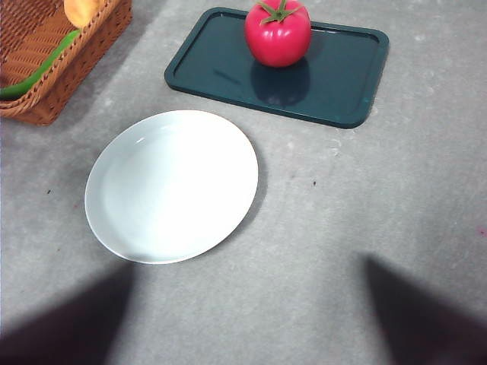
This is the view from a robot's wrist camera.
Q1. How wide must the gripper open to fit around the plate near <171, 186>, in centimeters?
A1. 18.4

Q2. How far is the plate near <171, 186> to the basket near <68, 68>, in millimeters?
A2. 217

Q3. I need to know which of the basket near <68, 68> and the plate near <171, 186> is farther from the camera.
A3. basket

